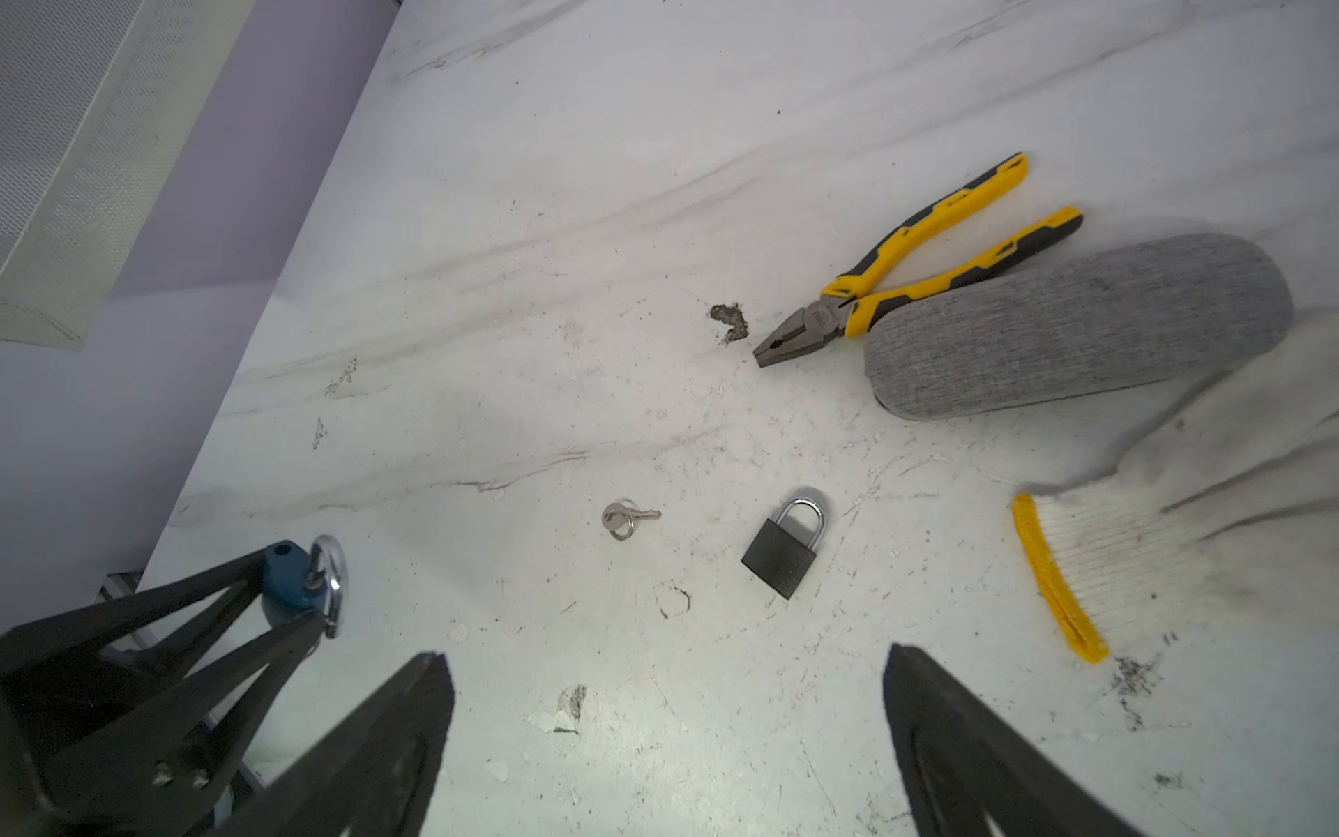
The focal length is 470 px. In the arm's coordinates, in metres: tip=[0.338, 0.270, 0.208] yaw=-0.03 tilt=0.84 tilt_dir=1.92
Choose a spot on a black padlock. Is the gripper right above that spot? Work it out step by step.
Black padlock: pixel (781, 559)
Going straight down, the gripper lands at: (785, 601)
Offset right in the image ≈ -0.001 m
Offset up in the image ≈ 0.020 m
Image right, in the arm's axes = (cos(yaw), sin(yaw)) = (cos(-0.03), sin(-0.03)) = (1.000, -0.030)
Image up, in the arm's axes = (-sin(yaw), cos(yaw)) = (0.030, 1.000)
Move = offset right · image right + offset up · image up = -0.001 · (1.000, -0.030) + 0.020 · (0.030, 1.000) = (0.000, 0.020) m
New position = tip + move = (0.338, 0.270) + (0.000, 0.020) = (0.338, 0.290) m
Length of the move = √(0.000² + 0.020²) = 0.02000 m
Lined up (within 0.02 m)? 0.02000 ≥ 0.02, so no
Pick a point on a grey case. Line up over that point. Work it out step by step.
Grey case: pixel (1072, 326)
Going straight down, the gripper lands at: (785, 601)
Offset right in the image ≈ 0.140 m
Offset up in the image ≈ 0.113 m
Image right, in the arm's axes = (cos(yaw), sin(yaw)) = (cos(-0.03), sin(-0.03)) = (1.000, -0.030)
Image up, in the arm's axes = (-sin(yaw), cos(yaw)) = (0.030, 1.000)
Move = offset right · image right + offset up · image up = 0.140 · (1.000, -0.030) + 0.113 · (0.030, 1.000) = (0.143, 0.109) m
New position = tip + move = (0.338, 0.270) + (0.143, 0.109) = (0.481, 0.379) m
Length of the move = √(0.143² + 0.109²) = 0.180 m
Lined up to begin with (within 0.02 m)? 0.180 ≥ 0.02, so no
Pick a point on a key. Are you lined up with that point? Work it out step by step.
Key: pixel (630, 518)
Going straight down, the gripper lands at: (785, 601)
Offset right in the image ≈ -0.094 m
Offset up in the image ≈ 0.044 m
Image right, in the arm's axes = (cos(yaw), sin(yaw)) = (cos(-0.03), sin(-0.03)) = (1.000, -0.030)
Image up, in the arm's axes = (-sin(yaw), cos(yaw)) = (0.030, 1.000)
Move = offset right · image right + offset up · image up = -0.094 · (1.000, -0.030) + 0.044 · (0.030, 1.000) = (-0.093, 0.047) m
New position = tip + move = (0.338, 0.270) + (-0.093, 0.047) = (0.245, 0.317) m
Length of the move = √((-0.093)² + 0.047²) = 0.104 m
Lined up (within 0.02 m)? 0.104 ≥ 0.02, so no
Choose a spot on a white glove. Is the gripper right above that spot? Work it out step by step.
White glove: pixel (1159, 552)
Going straight down, the gripper lands at: (785, 601)
Offset right in the image ≈ 0.160 m
Offset up in the image ≈ 0.022 m
Image right, in the arm's axes = (cos(yaw), sin(yaw)) = (cos(-0.03), sin(-0.03)) = (1.000, -0.030)
Image up, in the arm's axes = (-sin(yaw), cos(yaw)) = (0.030, 1.000)
Move = offset right · image right + offset up · image up = 0.160 · (1.000, -0.030) + 0.022 · (0.030, 1.000) = (0.161, 0.017) m
New position = tip + move = (0.338, 0.270) + (0.161, 0.017) = (0.499, 0.287) m
Length of the move = √(0.161² + 0.017²) = 0.162 m
Lined up (within 0.02 m)? 0.162 ≥ 0.02, so no
